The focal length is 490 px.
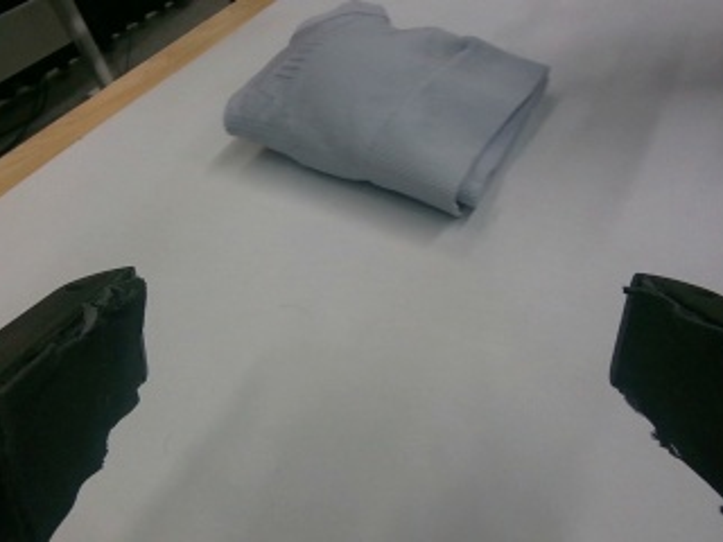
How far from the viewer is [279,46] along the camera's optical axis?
0.458m

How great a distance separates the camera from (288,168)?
0.331m

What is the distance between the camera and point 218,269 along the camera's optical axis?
27.6cm

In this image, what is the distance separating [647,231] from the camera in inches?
10.28

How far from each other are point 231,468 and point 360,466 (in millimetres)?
54

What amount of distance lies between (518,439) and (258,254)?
0.546ft

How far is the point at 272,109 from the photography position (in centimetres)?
30.2

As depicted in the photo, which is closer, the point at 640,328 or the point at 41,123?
the point at 640,328

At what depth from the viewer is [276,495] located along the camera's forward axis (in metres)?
0.193

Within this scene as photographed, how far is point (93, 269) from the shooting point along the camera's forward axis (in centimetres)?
28.8

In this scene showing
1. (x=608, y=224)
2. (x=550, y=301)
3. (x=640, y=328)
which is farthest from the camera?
(x=608, y=224)

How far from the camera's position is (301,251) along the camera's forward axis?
0.914ft

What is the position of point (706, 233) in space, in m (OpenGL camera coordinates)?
(0.173, 0.019, -0.256)

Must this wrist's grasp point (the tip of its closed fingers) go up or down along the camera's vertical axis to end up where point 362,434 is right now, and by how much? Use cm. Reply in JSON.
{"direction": "down", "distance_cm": 6.1}

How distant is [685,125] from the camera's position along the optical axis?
313 millimetres

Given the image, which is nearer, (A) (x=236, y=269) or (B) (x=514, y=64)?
(A) (x=236, y=269)

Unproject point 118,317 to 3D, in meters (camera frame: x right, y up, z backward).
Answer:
(-0.039, -0.008, -0.077)

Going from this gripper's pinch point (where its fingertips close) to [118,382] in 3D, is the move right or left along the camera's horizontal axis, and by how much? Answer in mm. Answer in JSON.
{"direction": "left", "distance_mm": 42}

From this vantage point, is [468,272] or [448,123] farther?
[448,123]

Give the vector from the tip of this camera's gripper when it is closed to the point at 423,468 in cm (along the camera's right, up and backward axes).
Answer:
(2.1, -7.0, -8.0)

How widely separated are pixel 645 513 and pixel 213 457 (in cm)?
16.5

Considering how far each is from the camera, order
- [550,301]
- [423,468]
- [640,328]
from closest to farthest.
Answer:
1. [640,328]
2. [423,468]
3. [550,301]

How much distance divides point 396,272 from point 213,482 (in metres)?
0.133

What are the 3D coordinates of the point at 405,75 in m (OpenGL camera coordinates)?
(0.026, 0.116, -0.294)

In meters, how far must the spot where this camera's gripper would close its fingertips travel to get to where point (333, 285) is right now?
0.147

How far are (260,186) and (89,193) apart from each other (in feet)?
0.427

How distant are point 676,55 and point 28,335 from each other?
439mm
